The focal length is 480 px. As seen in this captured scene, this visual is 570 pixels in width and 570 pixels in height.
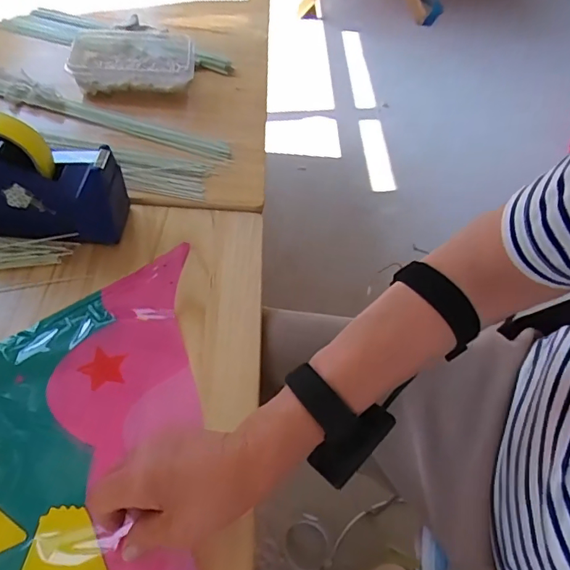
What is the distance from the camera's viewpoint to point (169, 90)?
717 mm

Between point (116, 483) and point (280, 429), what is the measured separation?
11.7 centimetres

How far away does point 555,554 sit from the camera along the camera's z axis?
313 millimetres

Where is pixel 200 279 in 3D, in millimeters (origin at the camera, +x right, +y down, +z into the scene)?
(-93, -5, 524)

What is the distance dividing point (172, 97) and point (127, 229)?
26.7 cm

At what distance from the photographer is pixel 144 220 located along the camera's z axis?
58.0 centimetres

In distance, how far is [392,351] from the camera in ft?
1.111

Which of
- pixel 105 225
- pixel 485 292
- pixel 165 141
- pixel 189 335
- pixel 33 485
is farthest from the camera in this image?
pixel 165 141

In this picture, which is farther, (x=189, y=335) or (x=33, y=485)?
(x=189, y=335)

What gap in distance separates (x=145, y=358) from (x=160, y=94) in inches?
17.10

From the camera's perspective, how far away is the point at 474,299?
33.8 centimetres

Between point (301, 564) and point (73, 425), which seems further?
point (301, 564)

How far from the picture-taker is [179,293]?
0.507 m

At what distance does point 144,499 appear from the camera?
31.0cm

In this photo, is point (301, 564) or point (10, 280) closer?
point (10, 280)

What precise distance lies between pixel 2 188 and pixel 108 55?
370mm

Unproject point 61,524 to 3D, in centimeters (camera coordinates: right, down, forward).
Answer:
(-17.5, 18.7, 36.2)

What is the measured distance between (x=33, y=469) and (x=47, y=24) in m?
0.748

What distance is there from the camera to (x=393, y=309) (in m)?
0.343

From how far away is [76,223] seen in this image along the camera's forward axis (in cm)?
52.2

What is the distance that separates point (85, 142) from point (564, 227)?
581mm

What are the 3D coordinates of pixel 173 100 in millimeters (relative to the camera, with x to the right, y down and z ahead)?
(-167, -276, 726)

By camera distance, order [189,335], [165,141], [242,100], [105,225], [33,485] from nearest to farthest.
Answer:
[33,485] → [189,335] → [105,225] → [165,141] → [242,100]
